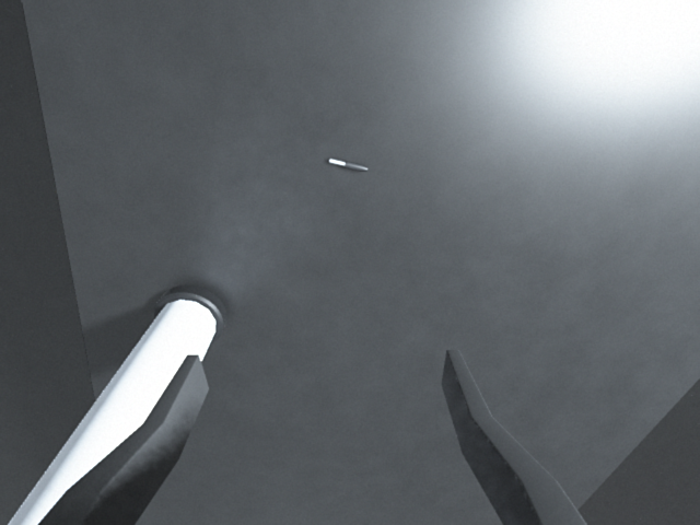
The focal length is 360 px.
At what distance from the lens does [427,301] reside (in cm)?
48.3

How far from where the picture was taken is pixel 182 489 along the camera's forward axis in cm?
67.2

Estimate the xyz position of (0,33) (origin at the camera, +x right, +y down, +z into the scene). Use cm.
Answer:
(-88.8, -58.2, 90.5)

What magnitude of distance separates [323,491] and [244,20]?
0.760 meters

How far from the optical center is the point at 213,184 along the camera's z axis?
0.397 m

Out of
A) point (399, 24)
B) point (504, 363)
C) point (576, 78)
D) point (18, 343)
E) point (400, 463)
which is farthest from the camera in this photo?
point (18, 343)

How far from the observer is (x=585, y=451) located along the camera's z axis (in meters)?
0.654

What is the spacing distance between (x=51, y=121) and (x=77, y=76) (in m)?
0.057

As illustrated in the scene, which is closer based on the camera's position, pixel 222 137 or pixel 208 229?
pixel 222 137

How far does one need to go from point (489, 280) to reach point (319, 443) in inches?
15.91

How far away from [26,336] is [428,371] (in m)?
1.589

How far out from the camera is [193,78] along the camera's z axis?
1.139ft

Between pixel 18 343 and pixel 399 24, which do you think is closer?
pixel 399 24

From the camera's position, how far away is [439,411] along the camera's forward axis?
59.0 centimetres

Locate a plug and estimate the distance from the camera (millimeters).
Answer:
(350, 165), 385 millimeters

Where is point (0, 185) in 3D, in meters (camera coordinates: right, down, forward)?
(-1.067, -0.236, 1.087)

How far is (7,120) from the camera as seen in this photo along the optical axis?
1002 millimetres

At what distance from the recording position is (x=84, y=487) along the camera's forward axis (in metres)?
0.089
